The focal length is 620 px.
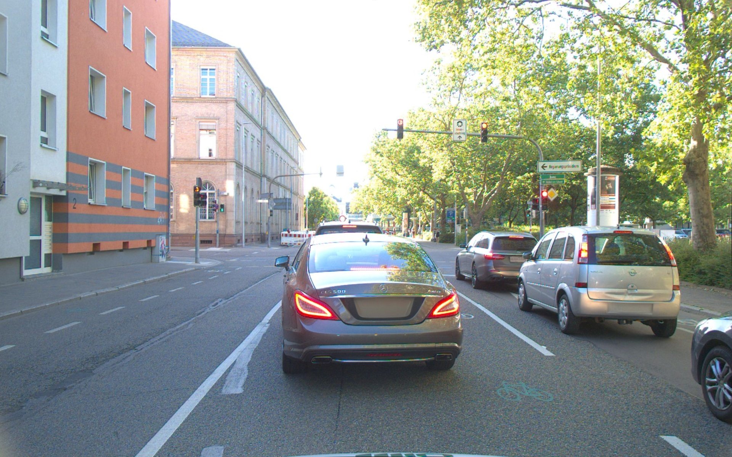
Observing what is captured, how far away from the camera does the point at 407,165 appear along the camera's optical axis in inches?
2628

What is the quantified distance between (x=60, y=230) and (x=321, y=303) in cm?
1488

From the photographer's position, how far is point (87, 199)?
19.0 m

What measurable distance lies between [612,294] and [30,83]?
47.8 feet

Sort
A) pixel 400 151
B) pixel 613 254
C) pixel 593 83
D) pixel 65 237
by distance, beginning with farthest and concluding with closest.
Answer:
pixel 400 151 → pixel 593 83 → pixel 65 237 → pixel 613 254

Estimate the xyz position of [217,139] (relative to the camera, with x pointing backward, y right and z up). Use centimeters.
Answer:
(-4423, -1111, 587)

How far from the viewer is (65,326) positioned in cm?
981

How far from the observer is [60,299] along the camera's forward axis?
12.9 meters

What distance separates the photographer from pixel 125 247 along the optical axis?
2258 cm

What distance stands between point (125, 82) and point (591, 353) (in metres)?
19.5

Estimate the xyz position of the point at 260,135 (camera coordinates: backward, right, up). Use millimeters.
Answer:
(-55642, -10096, 7724)

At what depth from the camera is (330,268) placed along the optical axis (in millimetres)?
6060

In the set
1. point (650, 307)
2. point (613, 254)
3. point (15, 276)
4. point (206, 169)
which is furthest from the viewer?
point (206, 169)

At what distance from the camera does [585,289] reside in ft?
29.6

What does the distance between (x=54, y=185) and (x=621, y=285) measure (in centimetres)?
1402

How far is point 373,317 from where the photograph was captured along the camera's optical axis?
5.66 m

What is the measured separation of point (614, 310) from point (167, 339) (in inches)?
251

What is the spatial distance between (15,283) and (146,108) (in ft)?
38.3

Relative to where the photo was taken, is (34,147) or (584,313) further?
(34,147)

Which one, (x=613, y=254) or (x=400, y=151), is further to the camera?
(x=400, y=151)

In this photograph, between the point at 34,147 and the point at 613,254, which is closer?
the point at 613,254

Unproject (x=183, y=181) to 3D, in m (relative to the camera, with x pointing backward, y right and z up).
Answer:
(-44.09, -13.50, 2.93)

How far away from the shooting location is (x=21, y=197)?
50.4ft
